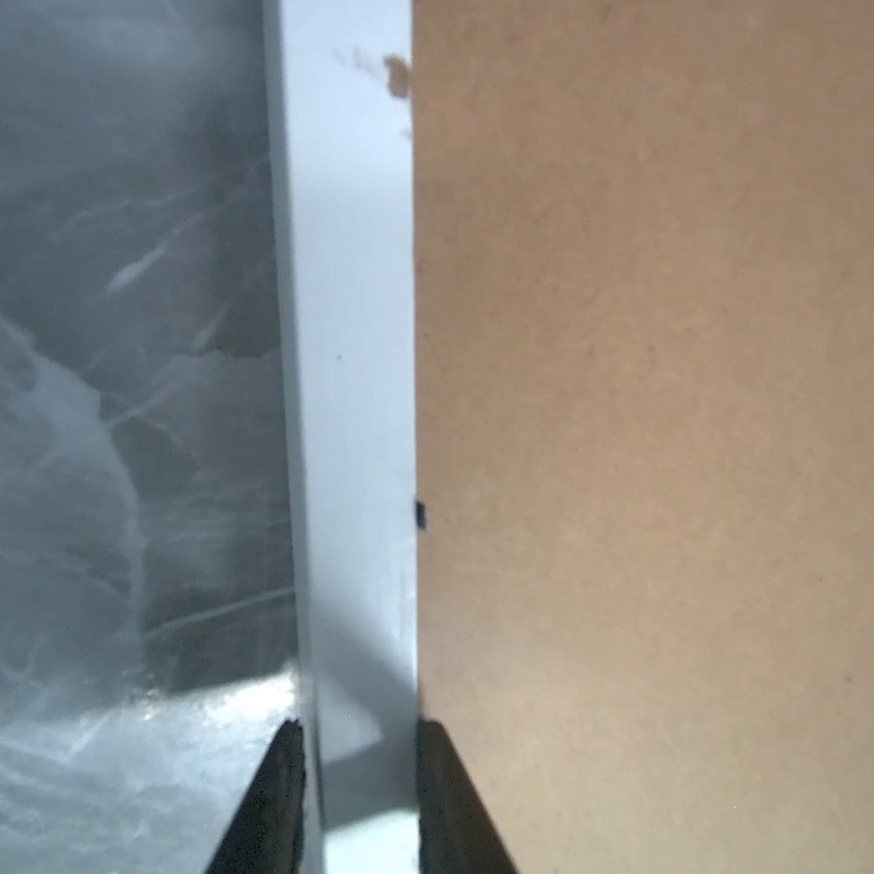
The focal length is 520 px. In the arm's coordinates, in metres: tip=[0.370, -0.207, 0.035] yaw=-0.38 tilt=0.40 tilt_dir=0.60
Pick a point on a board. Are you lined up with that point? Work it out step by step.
Board: pixel (775, 471)
Going straight down, the gripper lands at: (360, 756)
Gap right in the image ≈ 0.089 m
Gap up in the image ≈ 0.046 m
Image right, in the arm's axes = (cos(yaw), sin(yaw)) = (cos(-0.38), sin(-0.38)) = (0.929, -0.371)
Image up, in the arm's axes = (-sin(yaw), cos(yaw)) = (0.371, 0.929)
Move = gap right · image right + gap up · image up = 0.089 · (0.929, -0.371) + 0.046 · (0.371, 0.929) = (0.100, 0.010) m
Goal = tip + move = (0.370, -0.207) + (0.100, 0.010) = (0.470, -0.197) m
Length of the move = √(0.100² + 0.010²) = 0.100 m
Lined up (within 0.02 m)? 0.100 ≥ 0.02, so no
